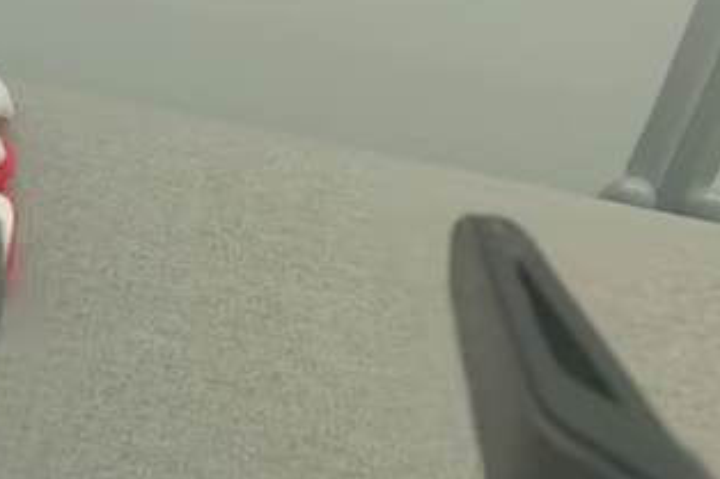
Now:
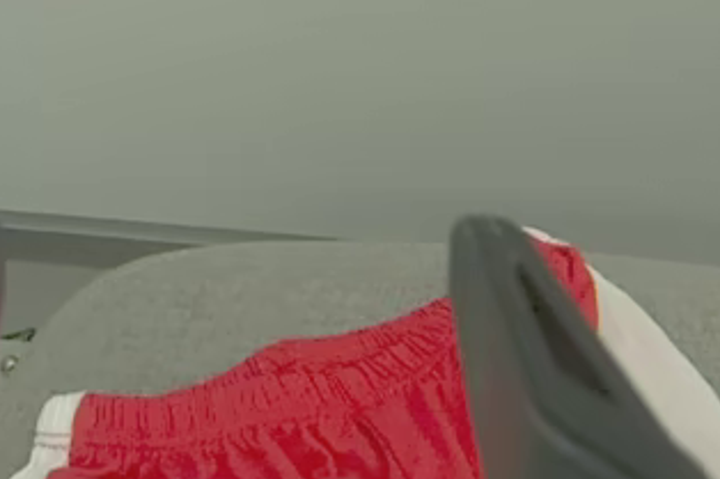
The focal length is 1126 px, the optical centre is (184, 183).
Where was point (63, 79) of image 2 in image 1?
out of view
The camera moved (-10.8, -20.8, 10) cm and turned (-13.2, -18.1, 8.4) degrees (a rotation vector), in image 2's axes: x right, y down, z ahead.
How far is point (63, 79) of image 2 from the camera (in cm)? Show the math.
Same point in image 1: out of view, so can't triangulate
Estimated depth ≈ 77.5 cm
